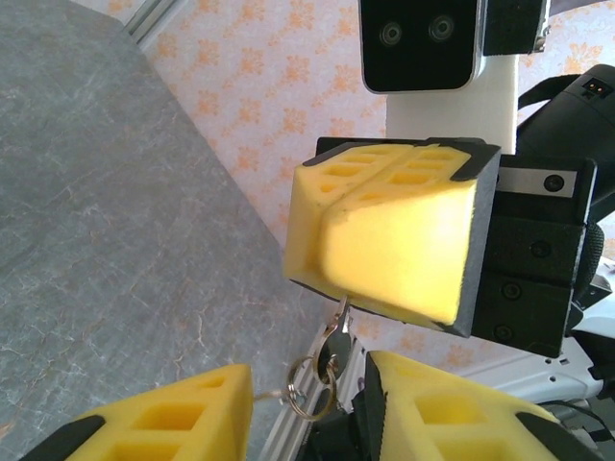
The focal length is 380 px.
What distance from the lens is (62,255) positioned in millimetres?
357

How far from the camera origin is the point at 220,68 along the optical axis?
0.75 m

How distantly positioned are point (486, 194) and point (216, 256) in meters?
0.49

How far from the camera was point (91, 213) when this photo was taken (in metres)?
0.41

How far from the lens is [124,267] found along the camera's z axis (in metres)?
0.41

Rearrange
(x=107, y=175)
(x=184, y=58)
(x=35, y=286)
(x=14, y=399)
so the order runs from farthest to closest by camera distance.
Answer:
(x=184, y=58) > (x=107, y=175) > (x=35, y=286) > (x=14, y=399)

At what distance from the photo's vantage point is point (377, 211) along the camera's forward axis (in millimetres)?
76

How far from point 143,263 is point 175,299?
2.17 inches

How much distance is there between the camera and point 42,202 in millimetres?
372

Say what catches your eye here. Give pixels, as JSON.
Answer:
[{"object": "small silvery key", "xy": [337, 338]}, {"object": "wire ring", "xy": [309, 386]}]

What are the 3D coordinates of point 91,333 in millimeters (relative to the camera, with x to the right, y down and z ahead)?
(-191, 92, 339)

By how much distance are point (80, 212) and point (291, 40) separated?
1.619 feet

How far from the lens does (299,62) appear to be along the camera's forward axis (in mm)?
701

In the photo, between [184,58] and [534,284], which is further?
[184,58]

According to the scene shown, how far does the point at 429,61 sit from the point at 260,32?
0.67 m

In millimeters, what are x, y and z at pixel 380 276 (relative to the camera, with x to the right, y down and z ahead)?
(16, 9, 78)

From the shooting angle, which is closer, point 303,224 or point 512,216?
point 303,224

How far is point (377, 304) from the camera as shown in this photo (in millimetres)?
84
